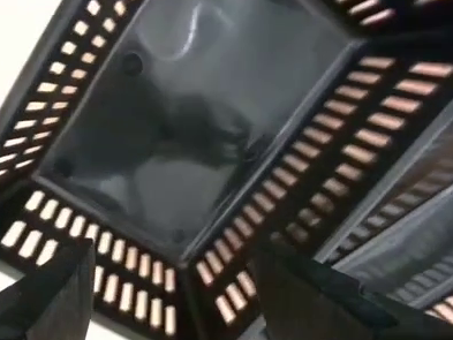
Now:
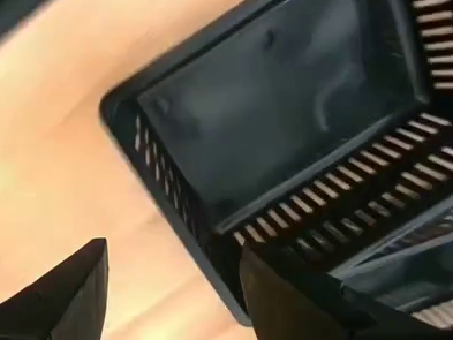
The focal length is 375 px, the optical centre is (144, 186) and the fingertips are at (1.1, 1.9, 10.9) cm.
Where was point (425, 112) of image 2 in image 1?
[365, 55]
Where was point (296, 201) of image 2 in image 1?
[237, 224]
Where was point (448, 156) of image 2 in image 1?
[392, 109]
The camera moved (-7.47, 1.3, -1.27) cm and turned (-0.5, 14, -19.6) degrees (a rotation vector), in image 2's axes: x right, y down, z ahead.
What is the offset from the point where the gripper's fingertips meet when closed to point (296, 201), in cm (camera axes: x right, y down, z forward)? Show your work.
Match in image 1: (237, 224)
Lens distortion: small
With the camera's turn undone = (237, 224) rotated by (0.5, -14, 19.6) degrees = (128, 233)
Shift in x = 128 − 296 = -168 px
Pixels from centre = 128 − 144 = -16 px
Depth = (focal length × move right − pixels from centre × move ahead) ÷ shift = (375 × (-7.47) − (-16) × (-1.27)) ÷ (-168) = (-2801.25 − 20.32) ÷ (-168) = -2821.57 ÷ (-168) = 16.8 cm
Right of the camera = (x − centre x) × depth ÷ focal length = (296 − 144) × 16.8 ÷ 375 = 6.8 cm
Down from the camera = (y − centre y) × depth ÷ focal length = (201 − 186) × 16.8 ÷ 375 = 0.7 cm
From the fingertips = (right, down, depth) − fingertips = (6.8, 0.7, 16.8) − (1.1, 1.9, 10.9) = (5.7, -1.2, 5.9) cm
Between the fingers? no
